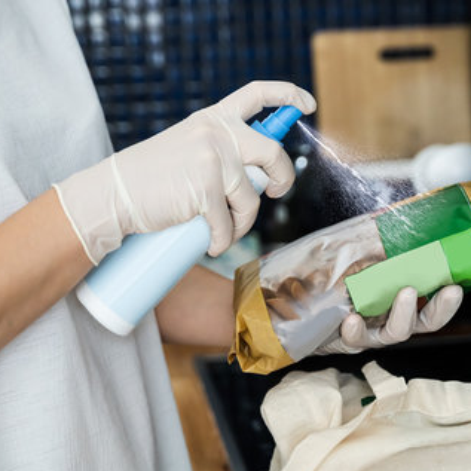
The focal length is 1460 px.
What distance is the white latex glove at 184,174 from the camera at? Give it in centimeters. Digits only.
100.8
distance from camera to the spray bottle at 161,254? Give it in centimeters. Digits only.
102.8
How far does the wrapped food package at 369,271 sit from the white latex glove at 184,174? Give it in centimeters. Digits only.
15.9
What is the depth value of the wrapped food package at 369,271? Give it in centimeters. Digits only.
107.6
